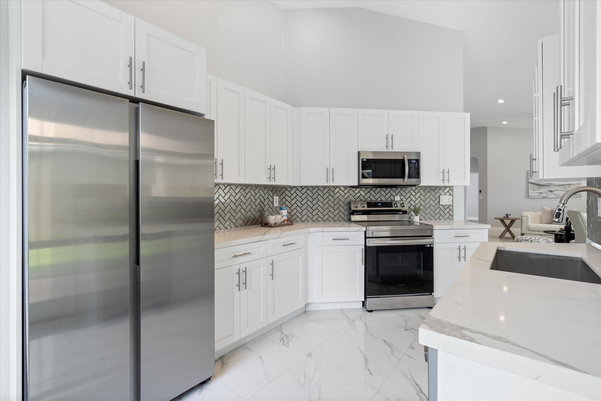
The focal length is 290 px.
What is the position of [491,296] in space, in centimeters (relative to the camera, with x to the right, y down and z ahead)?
(62, 31, 93)

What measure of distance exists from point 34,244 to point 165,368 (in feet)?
3.07

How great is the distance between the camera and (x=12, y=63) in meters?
1.20

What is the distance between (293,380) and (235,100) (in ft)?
7.45

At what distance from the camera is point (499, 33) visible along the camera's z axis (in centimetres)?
381

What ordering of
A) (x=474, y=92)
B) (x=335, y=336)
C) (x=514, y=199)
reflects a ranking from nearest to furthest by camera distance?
(x=335, y=336)
(x=474, y=92)
(x=514, y=199)

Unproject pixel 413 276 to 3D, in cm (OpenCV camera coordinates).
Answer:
(123, 83, 310)

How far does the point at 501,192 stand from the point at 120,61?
996cm

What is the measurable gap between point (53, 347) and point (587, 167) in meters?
2.76

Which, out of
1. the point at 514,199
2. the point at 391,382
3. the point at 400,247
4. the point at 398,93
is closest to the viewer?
the point at 391,382

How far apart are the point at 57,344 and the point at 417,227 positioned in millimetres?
2989

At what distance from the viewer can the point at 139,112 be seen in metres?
1.50

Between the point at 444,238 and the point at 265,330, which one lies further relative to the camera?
the point at 444,238

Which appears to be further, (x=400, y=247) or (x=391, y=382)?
(x=400, y=247)

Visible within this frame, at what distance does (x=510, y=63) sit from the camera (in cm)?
462

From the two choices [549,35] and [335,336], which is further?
[549,35]

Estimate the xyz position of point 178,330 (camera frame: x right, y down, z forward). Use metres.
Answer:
(-0.70, 0.75, 1.65)

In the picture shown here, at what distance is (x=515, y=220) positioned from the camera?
282 inches

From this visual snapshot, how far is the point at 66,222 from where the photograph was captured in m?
1.25

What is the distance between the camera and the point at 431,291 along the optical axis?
124 inches

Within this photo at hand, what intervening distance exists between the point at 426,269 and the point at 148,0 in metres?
3.56

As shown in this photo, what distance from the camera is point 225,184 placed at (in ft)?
9.45

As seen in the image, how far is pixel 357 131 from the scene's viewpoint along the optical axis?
133 inches
